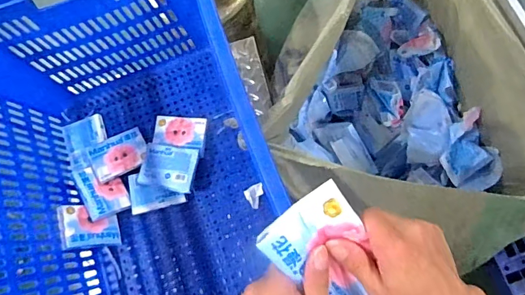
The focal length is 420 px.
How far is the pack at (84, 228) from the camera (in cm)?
87.6
